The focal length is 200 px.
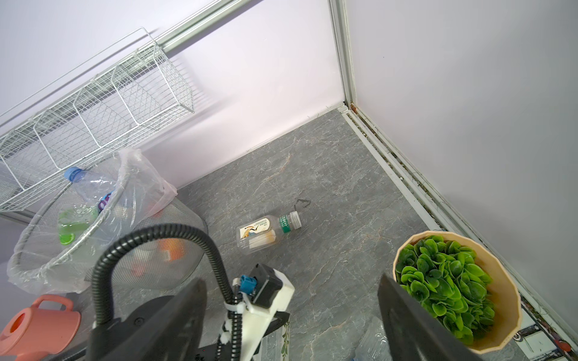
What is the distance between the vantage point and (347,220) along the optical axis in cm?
49.1

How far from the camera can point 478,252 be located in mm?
283

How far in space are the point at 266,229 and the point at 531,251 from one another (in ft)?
1.549

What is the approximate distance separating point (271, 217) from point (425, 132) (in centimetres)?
39.9

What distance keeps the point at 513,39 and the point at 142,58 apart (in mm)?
693

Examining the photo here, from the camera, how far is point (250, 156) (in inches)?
29.82

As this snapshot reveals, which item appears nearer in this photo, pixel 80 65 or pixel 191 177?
pixel 80 65

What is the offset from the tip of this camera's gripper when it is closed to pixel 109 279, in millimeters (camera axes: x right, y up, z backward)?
(-126, -18, -46)

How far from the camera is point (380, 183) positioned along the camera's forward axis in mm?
513

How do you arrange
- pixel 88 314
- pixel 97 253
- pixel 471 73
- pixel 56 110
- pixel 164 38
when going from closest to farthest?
pixel 471 73 < pixel 97 253 < pixel 164 38 < pixel 56 110 < pixel 88 314

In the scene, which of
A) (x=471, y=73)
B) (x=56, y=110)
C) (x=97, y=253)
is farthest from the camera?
(x=56, y=110)

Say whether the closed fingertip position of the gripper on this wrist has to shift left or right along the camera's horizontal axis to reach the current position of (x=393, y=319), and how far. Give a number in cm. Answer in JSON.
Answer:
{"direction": "right", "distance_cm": 4.1}

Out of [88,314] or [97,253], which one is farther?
[88,314]

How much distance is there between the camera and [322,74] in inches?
26.85

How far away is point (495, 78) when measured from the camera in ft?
0.856

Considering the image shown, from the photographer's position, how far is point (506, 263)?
0.378 metres

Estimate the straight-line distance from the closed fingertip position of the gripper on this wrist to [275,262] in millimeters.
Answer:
434

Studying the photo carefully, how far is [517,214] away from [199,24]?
726mm

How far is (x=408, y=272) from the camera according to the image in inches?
11.47

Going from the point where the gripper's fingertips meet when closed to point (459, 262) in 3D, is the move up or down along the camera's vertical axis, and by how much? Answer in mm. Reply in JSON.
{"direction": "down", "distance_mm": 62}

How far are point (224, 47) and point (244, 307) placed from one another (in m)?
0.589

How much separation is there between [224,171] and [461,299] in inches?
27.71

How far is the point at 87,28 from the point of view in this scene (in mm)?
455

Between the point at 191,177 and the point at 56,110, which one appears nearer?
the point at 56,110

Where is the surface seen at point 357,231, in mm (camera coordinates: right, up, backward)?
(150, -125, -469)

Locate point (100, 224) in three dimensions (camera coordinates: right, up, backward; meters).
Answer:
(-0.339, -0.085, -0.358)

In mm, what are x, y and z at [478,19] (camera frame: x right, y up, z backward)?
(228, 177, -248)
